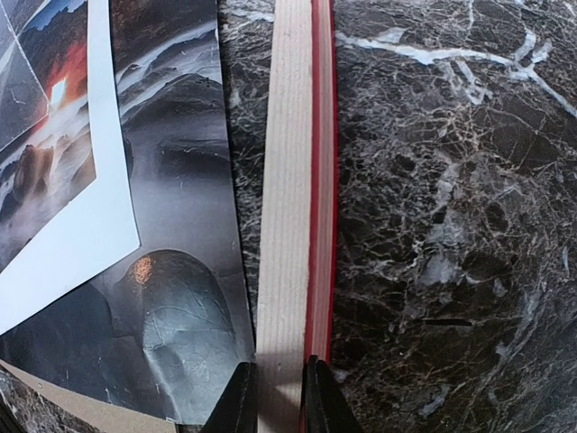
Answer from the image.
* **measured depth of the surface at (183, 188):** 5.0 inches.
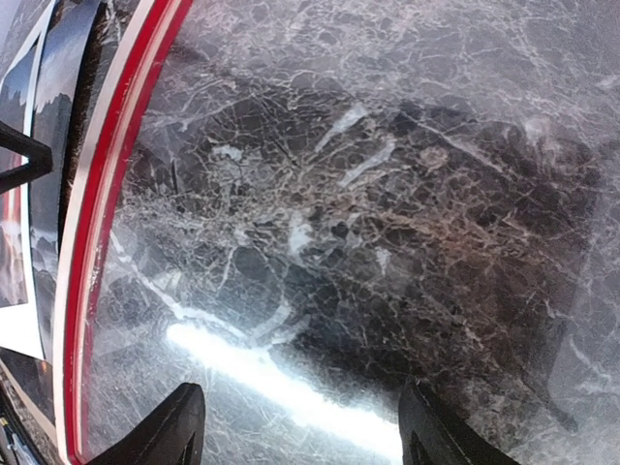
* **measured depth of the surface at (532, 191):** 3.3 inches.
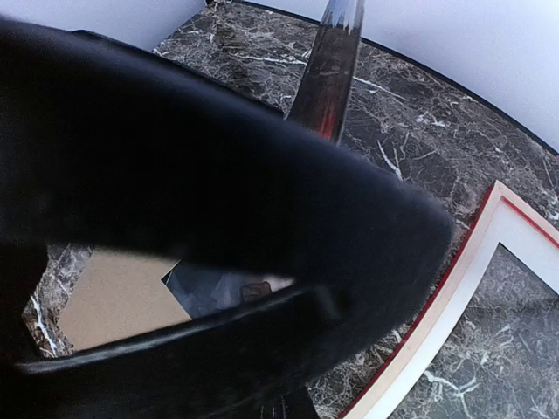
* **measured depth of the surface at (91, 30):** 16.1 inches.
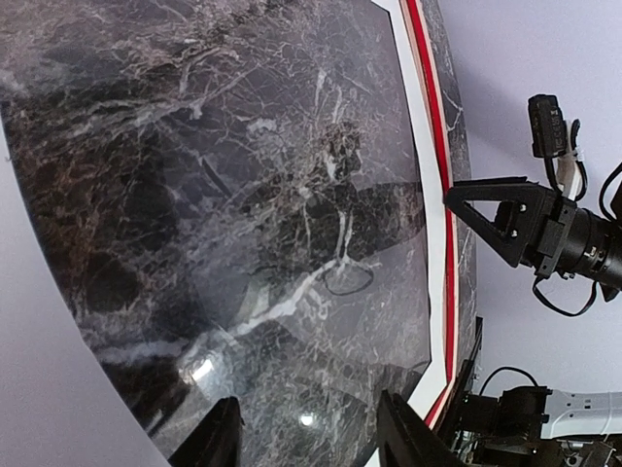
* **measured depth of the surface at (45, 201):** 2.6 inches.
